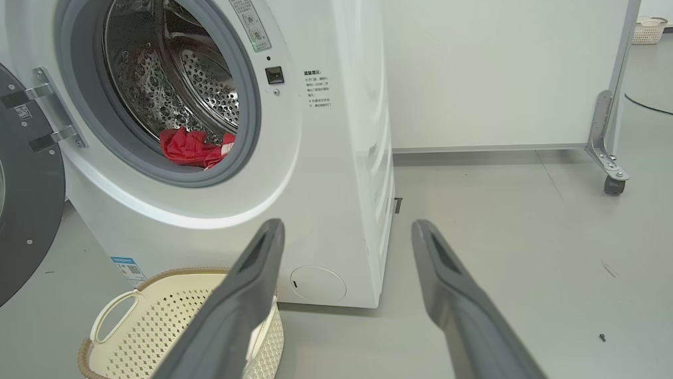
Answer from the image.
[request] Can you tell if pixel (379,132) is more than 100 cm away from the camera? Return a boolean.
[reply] false
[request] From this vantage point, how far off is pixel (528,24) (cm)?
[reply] 80.8
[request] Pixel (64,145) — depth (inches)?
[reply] 22.1
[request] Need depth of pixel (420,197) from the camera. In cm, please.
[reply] 98.5
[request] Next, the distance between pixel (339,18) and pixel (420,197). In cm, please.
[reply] 68.3
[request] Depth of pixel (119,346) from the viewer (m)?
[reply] 0.527
